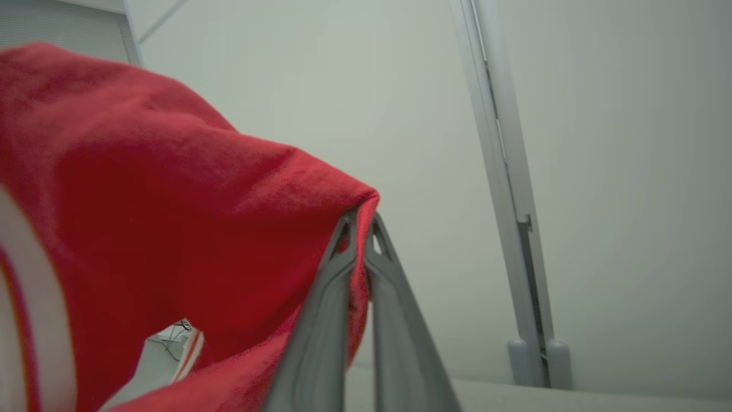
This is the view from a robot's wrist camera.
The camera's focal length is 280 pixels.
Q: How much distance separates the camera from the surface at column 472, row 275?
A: 57.9 cm
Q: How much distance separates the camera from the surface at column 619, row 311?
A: 47.2 cm
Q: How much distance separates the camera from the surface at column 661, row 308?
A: 44.0 cm
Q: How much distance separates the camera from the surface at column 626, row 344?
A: 47.5 cm
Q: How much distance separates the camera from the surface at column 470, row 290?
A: 58.8 cm
